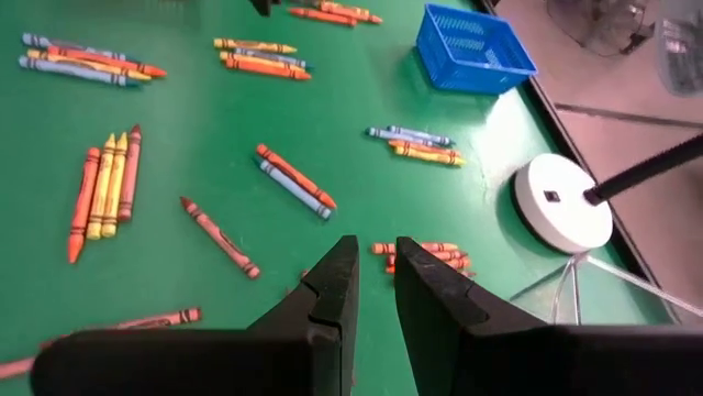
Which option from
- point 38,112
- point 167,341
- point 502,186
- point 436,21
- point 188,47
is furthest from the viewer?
point 436,21

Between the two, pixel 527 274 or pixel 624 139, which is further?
pixel 624 139

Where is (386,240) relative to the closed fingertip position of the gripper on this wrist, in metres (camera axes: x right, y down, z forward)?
(0.025, 0.025, 0.231)

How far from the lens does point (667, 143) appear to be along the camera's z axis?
2.560 m

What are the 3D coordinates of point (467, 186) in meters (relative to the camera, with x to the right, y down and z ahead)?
(0.138, -0.010, 0.413)

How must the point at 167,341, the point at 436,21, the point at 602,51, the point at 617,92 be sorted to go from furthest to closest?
the point at 602,51 → the point at 617,92 → the point at 436,21 → the point at 167,341

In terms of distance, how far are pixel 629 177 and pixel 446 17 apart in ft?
1.007

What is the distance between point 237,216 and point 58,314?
0.436ft

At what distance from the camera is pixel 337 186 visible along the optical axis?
13.84 inches

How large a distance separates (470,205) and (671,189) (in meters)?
2.673

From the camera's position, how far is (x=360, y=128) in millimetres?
401

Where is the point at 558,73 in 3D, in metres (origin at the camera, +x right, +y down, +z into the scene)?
(1.505, -0.868, 2.535)

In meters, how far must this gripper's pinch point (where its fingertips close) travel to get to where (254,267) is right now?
0.194

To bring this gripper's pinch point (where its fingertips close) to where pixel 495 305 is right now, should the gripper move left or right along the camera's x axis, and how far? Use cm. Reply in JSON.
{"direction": "right", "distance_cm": 1.7}

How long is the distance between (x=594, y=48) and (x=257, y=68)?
3.514 metres

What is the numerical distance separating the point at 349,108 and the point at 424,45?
0.168m

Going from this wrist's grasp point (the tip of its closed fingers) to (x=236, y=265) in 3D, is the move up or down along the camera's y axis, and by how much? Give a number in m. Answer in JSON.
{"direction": "down", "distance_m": 0.037}

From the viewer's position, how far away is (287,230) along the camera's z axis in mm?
311

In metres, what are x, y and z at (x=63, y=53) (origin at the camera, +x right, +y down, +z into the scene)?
(-0.252, -0.125, 0.313)

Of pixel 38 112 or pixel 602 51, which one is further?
pixel 602 51

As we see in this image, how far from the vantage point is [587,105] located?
2448 millimetres

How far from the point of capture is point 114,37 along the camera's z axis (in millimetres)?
348

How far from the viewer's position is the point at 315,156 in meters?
0.360

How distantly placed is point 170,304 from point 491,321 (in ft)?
0.821

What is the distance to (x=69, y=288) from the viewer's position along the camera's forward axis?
237 mm

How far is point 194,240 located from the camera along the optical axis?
0.919 ft

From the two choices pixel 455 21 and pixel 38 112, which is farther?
pixel 455 21
